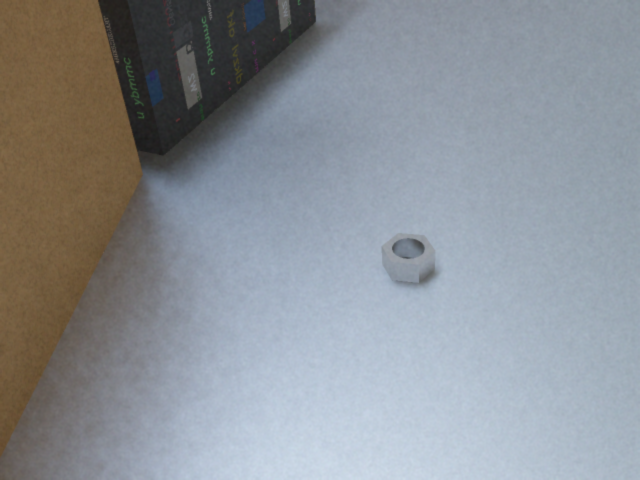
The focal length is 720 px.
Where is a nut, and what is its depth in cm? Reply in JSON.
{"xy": [408, 249], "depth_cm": 20.3}
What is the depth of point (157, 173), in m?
0.25
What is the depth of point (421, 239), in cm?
19.9
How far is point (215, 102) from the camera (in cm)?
27.9
